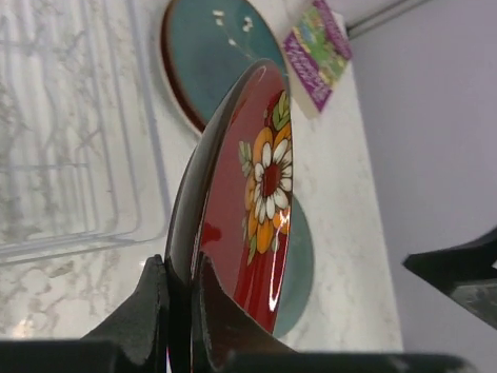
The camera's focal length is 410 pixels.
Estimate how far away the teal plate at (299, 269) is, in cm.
58.1
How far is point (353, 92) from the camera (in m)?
0.79
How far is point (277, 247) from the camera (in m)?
0.23
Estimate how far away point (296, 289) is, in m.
0.56
